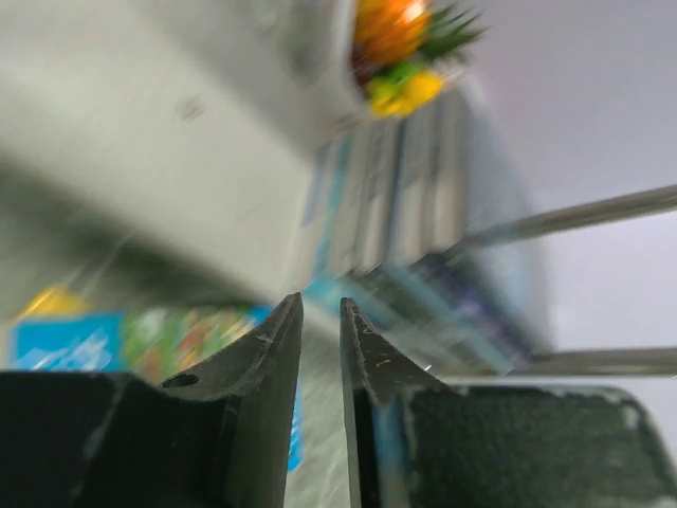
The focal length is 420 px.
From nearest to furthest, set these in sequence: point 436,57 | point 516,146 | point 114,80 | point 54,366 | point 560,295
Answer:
point 54,366
point 114,80
point 436,57
point 516,146
point 560,295

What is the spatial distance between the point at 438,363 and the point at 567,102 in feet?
1.508

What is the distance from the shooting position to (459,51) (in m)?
0.522

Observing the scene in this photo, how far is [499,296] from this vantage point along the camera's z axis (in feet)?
0.943

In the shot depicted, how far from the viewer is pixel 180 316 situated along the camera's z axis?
0.267m

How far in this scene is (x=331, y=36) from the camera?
1.305 ft

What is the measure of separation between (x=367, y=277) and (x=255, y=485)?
0.221 m

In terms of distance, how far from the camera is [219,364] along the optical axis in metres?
0.085

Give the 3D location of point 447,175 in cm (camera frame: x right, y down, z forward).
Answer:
(7.3, -5.4, 27.2)

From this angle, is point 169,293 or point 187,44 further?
point 169,293

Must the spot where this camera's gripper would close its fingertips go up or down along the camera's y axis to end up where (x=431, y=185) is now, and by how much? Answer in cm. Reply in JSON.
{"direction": "up", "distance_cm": 6.5}

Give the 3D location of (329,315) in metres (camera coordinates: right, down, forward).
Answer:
(-0.006, 0.049, 0.343)

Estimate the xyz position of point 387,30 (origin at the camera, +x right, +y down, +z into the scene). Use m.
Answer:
(0.056, -0.250, 0.453)

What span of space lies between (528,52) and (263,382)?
0.633 m

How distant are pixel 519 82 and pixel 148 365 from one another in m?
0.617

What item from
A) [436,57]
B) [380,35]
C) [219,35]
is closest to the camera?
[219,35]

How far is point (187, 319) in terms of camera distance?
272mm

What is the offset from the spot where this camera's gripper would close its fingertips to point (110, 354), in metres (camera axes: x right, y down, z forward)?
(-0.120, 0.037, 0.079)

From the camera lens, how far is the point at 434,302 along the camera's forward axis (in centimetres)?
29.7

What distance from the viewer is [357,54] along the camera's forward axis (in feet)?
1.483

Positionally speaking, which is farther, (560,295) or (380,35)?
(560,295)

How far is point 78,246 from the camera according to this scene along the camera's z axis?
0.264 metres

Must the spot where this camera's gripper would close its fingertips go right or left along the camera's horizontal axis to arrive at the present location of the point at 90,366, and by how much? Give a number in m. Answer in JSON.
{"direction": "left", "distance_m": 0.126}

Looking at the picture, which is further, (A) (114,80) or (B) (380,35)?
(B) (380,35)

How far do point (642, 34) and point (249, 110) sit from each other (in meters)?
0.515

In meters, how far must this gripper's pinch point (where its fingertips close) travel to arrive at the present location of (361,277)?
0.142

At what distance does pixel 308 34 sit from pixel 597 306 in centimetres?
69.7
